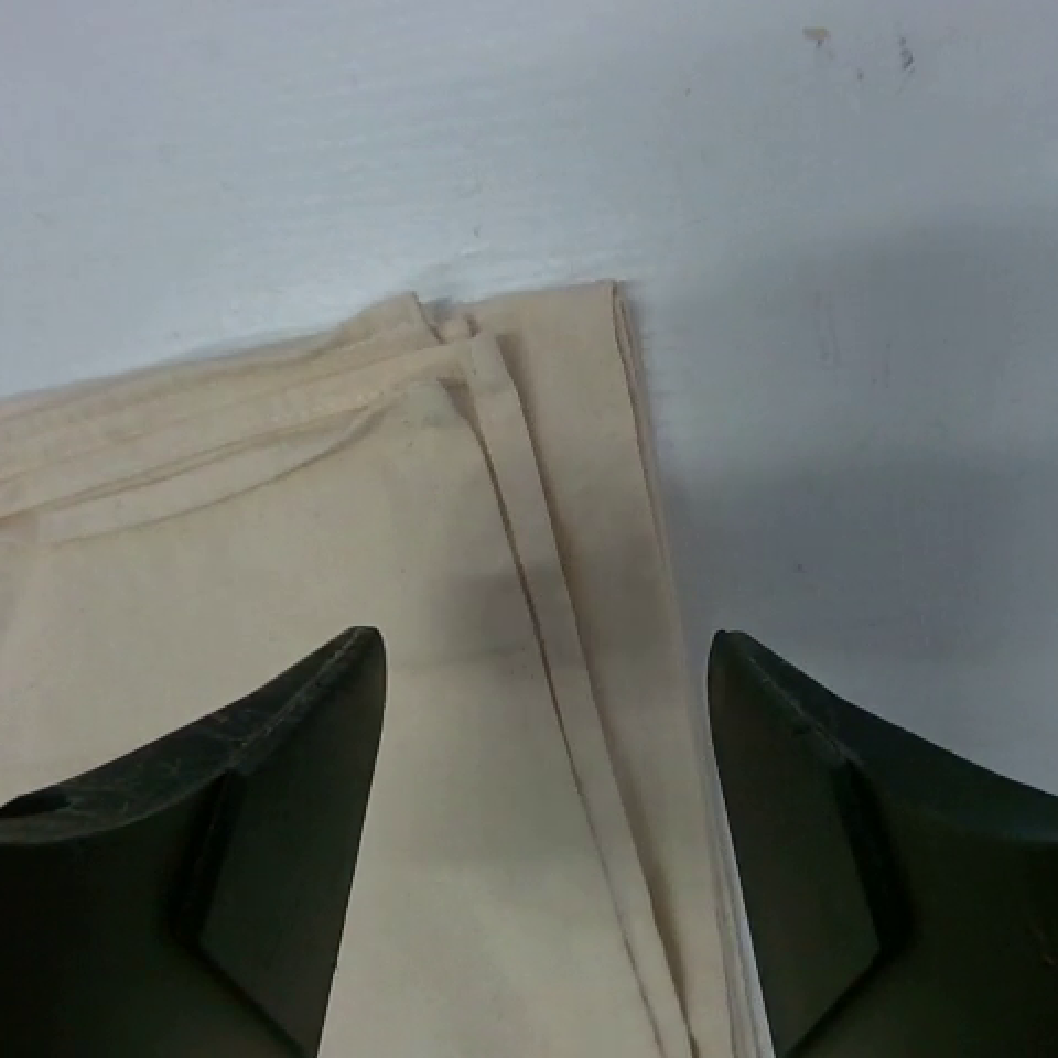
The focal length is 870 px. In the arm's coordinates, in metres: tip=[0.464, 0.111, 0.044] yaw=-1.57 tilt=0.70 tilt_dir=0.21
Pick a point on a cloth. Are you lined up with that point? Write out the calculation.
Cloth: at (73, 552)
Where the gripper would land if it went straight down: (561, 583)
Offset right in the image ≈ -0.116 m
Offset up in the image ≈ 0.002 m
Image right, in the arm's axes = (cos(yaw), sin(yaw)) = (cos(-1.57), sin(-1.57)) = (0.001, -1.000)
Image up, in the arm's axes = (-sin(yaw), cos(yaw)) = (1.000, 0.001)
Move = offset right × image right + offset up × image up = -0.116 × (0.001, -1.000) + 0.002 × (1.000, 0.001) = (0.002, 0.116) m
Goal = tip + move = (0.464, 0.111) + (0.002, 0.116) = (0.466, 0.227) m
Distance to move = √(0.002² + 0.116²) = 0.116 m
Lined up (within 0.02 m)? 0.116 ≥ 0.02, so no
